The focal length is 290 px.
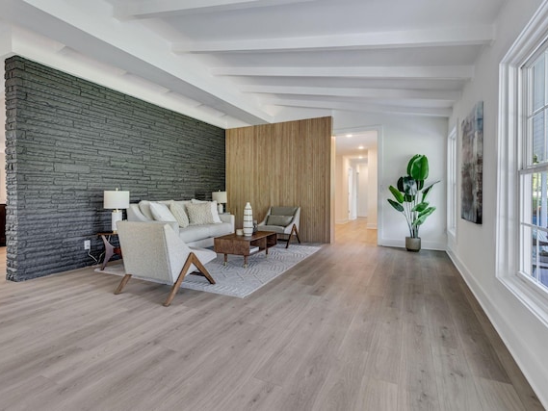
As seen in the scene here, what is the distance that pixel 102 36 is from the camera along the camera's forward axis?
2956 mm

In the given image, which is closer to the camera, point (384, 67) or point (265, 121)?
point (384, 67)

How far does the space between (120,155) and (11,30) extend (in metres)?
1.96

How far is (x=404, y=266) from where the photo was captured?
442 centimetres

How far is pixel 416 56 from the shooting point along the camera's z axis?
327cm

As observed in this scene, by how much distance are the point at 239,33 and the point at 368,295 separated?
125 inches

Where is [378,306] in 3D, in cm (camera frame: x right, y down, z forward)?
(98, 96, 282)

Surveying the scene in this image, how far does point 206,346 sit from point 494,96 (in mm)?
3053

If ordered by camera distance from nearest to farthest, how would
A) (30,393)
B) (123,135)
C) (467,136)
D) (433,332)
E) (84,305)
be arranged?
(30,393) < (433,332) < (84,305) < (467,136) < (123,135)

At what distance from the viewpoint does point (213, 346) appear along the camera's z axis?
81.1 inches

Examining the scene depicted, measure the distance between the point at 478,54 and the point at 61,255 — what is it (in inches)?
218

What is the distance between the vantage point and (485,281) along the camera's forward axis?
9.24 feet

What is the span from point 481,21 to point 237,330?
3294mm

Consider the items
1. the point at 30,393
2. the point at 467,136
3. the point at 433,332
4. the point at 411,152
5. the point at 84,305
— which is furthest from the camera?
the point at 411,152

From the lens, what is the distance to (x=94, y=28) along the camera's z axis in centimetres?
288

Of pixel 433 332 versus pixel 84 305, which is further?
pixel 84 305

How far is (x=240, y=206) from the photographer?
7278mm

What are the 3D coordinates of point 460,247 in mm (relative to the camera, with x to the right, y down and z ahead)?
(2596, 591, 4174)

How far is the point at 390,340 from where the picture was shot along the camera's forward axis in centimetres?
216

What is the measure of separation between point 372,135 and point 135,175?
5531 mm

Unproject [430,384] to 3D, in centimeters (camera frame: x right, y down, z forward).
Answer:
(87, 100, 166)

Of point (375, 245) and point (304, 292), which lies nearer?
point (304, 292)

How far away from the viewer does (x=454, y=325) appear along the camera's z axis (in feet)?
7.93
